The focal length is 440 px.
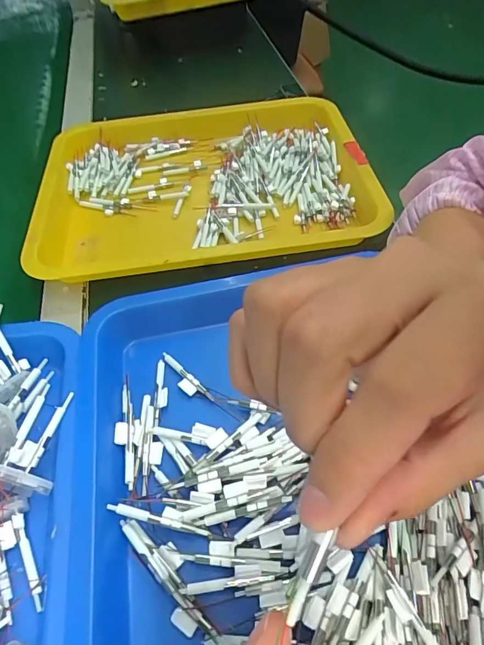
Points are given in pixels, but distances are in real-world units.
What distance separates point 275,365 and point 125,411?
219 millimetres

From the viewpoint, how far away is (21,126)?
45.33 inches

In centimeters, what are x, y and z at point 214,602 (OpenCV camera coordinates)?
(-1.5, 15.0, 23.4)

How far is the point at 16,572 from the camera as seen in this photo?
0.806ft

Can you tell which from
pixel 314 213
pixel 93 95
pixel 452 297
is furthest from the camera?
pixel 93 95

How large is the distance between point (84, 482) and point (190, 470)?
64 mm

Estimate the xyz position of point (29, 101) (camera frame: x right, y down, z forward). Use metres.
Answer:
(-0.541, -0.562, 1.111)

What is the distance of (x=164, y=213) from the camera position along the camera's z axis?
456 mm

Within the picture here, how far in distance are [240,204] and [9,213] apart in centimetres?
107.0

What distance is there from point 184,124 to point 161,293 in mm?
278

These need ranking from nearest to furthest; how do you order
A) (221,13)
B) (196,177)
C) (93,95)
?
(196,177) → (93,95) → (221,13)

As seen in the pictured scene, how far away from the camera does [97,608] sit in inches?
9.63

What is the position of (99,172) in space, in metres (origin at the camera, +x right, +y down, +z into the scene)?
(-0.157, -0.165, 0.481)

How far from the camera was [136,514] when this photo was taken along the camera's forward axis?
0.255 m

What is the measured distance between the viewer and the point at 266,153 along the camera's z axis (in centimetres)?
47.7

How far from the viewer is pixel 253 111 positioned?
1.707ft

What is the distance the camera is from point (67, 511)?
0.828ft

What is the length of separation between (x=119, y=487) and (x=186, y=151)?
39.4 cm

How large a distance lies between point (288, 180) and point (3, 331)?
0.306 m

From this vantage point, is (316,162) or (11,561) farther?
(316,162)

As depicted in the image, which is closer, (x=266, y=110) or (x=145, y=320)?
(x=145, y=320)

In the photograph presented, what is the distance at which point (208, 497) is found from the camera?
0.853 ft

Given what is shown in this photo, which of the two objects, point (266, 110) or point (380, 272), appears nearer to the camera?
point (380, 272)
